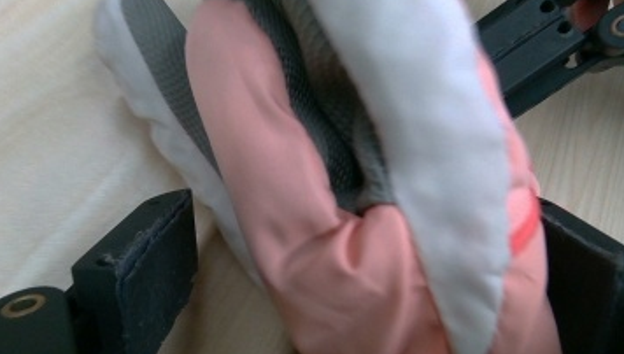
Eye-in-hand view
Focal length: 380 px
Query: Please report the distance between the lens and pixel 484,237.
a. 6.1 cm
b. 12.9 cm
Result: a
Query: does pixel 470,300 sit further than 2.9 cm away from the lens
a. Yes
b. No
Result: a
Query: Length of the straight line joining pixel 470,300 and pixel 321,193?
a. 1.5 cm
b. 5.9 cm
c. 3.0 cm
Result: c
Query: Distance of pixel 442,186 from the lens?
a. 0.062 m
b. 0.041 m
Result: a
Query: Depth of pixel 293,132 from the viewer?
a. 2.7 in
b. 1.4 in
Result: a
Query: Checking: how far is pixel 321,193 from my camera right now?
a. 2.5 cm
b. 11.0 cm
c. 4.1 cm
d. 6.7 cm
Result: d
